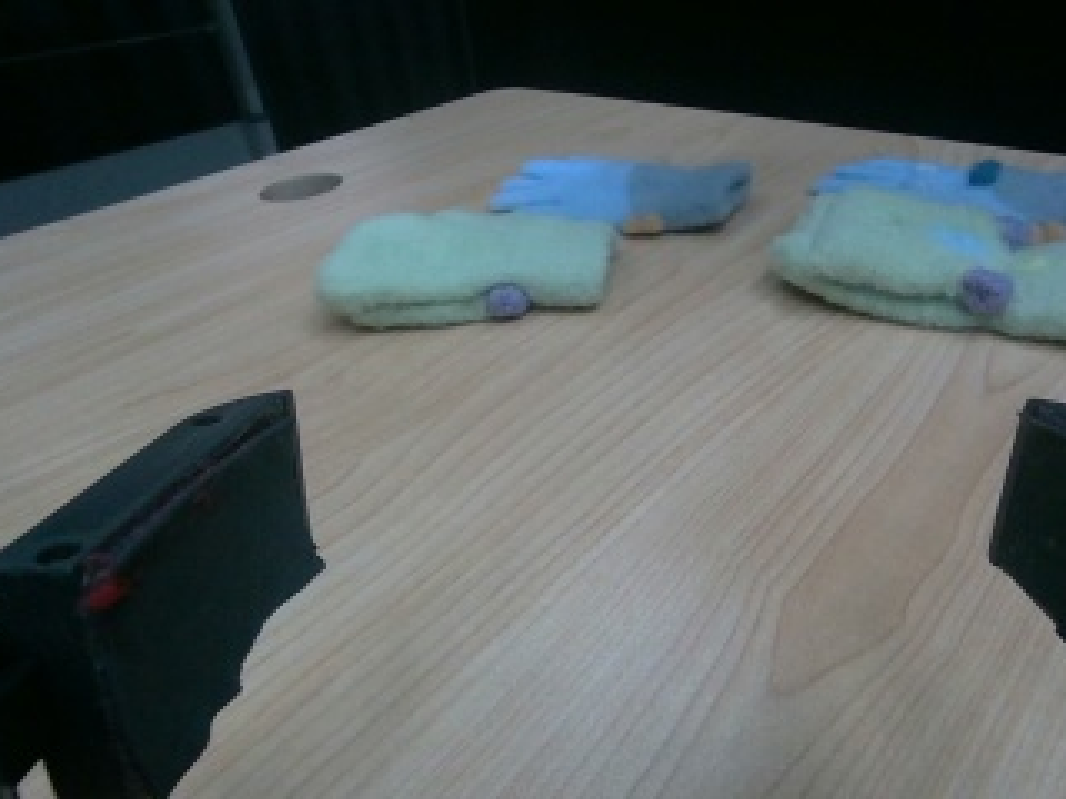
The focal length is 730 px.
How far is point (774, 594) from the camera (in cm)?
16.2
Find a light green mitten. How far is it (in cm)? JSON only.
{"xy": [448, 267], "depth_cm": 27.6}
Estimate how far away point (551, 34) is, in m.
0.819
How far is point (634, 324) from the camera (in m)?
0.266
